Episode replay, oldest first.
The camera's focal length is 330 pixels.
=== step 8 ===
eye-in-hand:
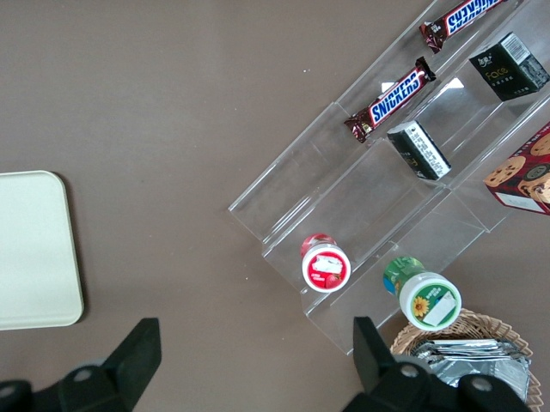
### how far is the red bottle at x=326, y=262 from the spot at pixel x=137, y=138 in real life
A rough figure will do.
Straight line: 37 centimeters.

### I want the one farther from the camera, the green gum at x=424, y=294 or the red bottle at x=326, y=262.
The red bottle, by depth.

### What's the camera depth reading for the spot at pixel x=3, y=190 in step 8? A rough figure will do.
Depth: 54 centimeters.

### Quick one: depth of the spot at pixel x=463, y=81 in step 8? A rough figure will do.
The spot at pixel x=463, y=81 in step 8 sits about 50 centimeters away.

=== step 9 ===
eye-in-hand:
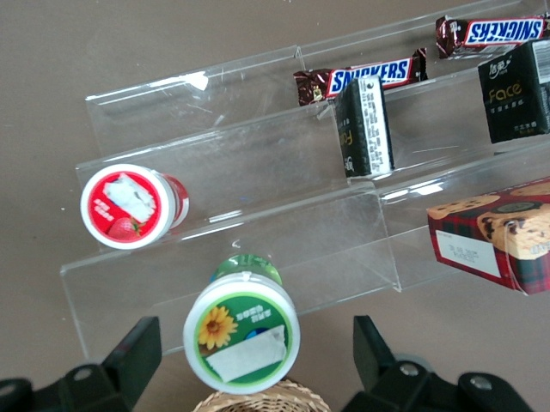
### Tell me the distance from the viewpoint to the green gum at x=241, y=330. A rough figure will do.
The depth is 15 centimeters.

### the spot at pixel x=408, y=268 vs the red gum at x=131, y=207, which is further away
The spot at pixel x=408, y=268 is farther.

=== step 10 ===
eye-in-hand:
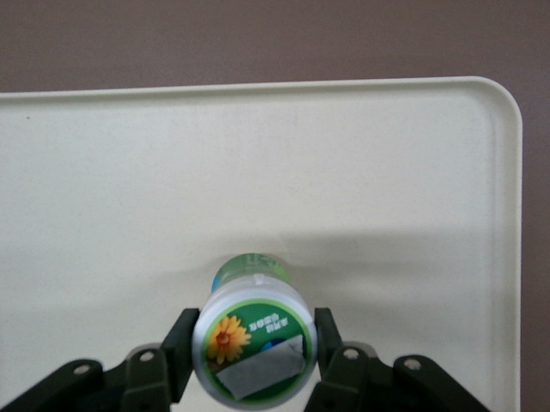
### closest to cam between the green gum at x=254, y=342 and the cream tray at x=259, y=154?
That would be the green gum.

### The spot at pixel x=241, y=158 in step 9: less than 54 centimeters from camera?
yes

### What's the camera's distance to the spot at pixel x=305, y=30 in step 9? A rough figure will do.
Around 39 centimeters.

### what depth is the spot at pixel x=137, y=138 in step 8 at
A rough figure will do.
That's 53 centimeters.

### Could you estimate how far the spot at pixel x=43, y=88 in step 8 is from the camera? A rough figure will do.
Around 52 centimeters.

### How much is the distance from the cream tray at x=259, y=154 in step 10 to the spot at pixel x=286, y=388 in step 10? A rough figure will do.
approx 15 centimeters

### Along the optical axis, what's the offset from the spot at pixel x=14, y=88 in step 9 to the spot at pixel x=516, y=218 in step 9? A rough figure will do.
-20 centimeters, approximately.

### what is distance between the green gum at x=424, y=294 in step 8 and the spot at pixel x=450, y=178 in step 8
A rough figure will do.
15 centimeters

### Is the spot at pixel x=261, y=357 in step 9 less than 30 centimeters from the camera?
yes

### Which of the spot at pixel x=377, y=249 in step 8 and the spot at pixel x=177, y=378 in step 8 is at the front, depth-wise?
That's the spot at pixel x=377, y=249 in step 8.

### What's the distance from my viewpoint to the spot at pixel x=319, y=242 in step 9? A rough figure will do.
Somewhere near 24 centimeters.

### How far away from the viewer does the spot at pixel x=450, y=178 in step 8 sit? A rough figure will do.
The spot at pixel x=450, y=178 in step 8 sits about 39 centimeters away.

